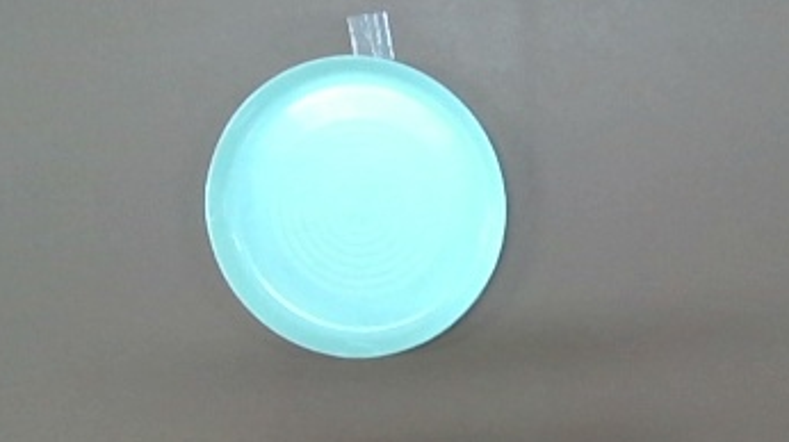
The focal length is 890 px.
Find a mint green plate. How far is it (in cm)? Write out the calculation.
Position in the image: (352, 199)
Opposite edges: (206, 206), (505, 206)
Size in the image = 505 - 206 = 299 px
Actual size: about 18.3 cm
Depth = focal length * actual size / size in the image = 890 * 18.3 / 299 = 54.5 cm
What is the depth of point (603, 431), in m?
0.586
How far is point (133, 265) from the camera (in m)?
0.567
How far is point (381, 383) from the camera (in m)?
0.584
